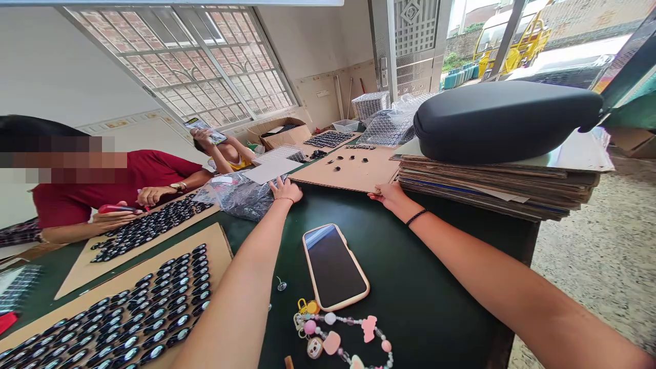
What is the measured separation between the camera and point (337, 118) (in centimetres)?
274.9

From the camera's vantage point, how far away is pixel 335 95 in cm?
250.5

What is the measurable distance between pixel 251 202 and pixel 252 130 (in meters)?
1.86

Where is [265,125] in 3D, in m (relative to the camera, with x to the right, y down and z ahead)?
(-0.823, -0.896, 1.900)

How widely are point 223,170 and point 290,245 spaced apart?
60.9cm

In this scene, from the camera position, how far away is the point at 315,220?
408 mm

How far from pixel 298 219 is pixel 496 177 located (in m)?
0.42

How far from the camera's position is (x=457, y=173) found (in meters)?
0.30

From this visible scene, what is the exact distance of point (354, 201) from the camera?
1.429ft

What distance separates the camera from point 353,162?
56.5cm

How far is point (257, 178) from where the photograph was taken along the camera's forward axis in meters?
0.54

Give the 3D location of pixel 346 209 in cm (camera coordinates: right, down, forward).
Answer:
(3.2, 9.5, 41.7)

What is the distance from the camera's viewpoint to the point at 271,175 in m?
0.54

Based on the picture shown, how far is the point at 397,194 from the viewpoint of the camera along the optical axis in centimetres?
32.0

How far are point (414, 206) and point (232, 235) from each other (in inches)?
17.70

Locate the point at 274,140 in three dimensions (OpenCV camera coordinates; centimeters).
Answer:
(-62.9, -58.1, 166.8)
